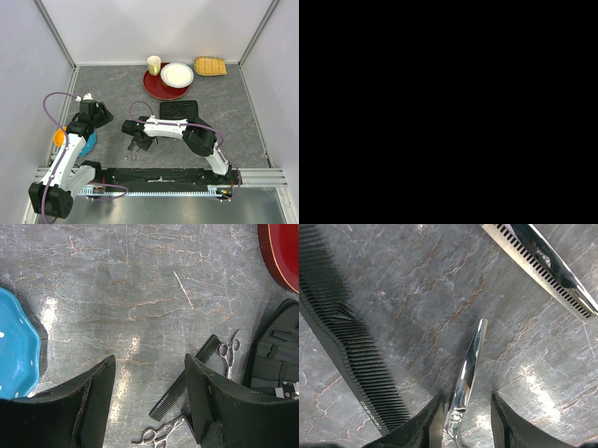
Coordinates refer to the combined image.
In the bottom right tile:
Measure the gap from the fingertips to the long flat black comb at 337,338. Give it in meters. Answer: Around 0.081 m.
